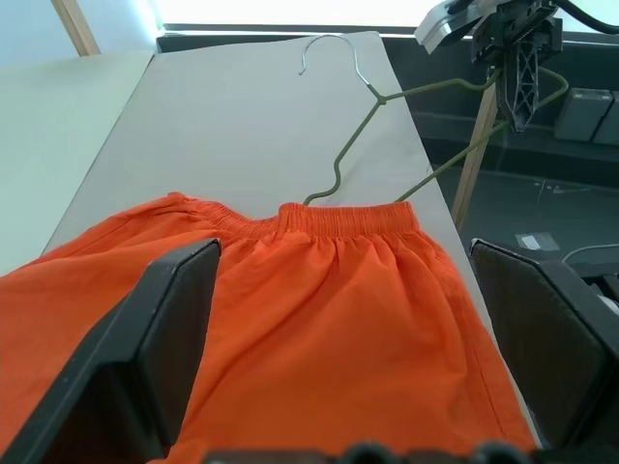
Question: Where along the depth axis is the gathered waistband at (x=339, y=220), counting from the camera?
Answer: approximately 32 cm

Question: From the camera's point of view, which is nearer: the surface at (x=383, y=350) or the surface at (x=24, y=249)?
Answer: the surface at (x=383, y=350)

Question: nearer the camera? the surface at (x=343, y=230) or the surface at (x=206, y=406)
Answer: the surface at (x=206, y=406)

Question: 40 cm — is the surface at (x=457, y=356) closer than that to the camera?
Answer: yes

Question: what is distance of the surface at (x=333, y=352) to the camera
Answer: approximately 24 cm

